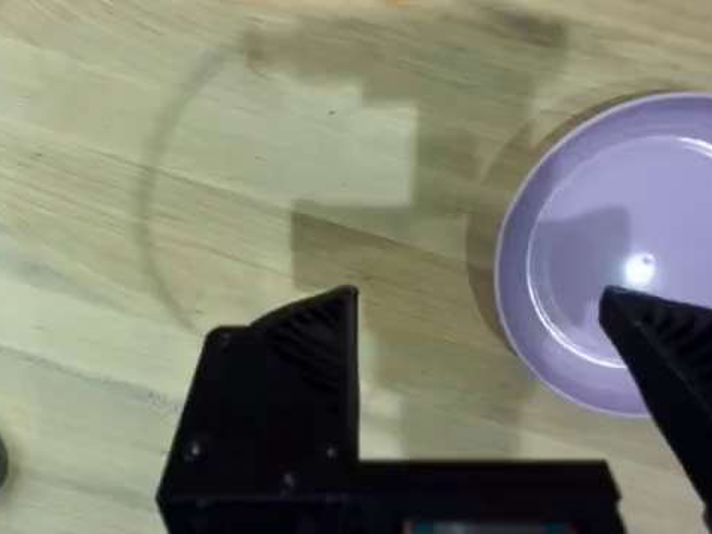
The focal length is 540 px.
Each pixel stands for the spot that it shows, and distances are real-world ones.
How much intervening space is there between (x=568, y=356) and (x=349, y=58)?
21.1 centimetres

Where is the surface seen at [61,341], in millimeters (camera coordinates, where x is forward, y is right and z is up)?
(338, -184, -47)

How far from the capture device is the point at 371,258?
0.314 metres

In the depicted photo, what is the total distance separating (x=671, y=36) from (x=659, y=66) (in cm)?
1.5

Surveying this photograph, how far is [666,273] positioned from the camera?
306 mm

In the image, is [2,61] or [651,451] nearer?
[2,61]

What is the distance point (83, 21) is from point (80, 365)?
20.2cm

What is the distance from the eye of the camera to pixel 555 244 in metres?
0.306

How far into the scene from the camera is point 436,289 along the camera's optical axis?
1.040 ft

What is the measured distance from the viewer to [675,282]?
307mm

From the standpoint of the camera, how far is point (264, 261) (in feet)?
1.043

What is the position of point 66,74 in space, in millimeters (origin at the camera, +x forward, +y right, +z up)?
(299, -160, 106)

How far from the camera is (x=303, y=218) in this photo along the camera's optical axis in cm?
31.1

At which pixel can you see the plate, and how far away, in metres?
[672, 223], 0.300 metres

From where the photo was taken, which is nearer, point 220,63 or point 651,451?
point 220,63

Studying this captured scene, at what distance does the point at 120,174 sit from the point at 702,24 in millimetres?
322

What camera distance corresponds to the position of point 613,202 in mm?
299

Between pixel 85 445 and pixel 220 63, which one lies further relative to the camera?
pixel 85 445
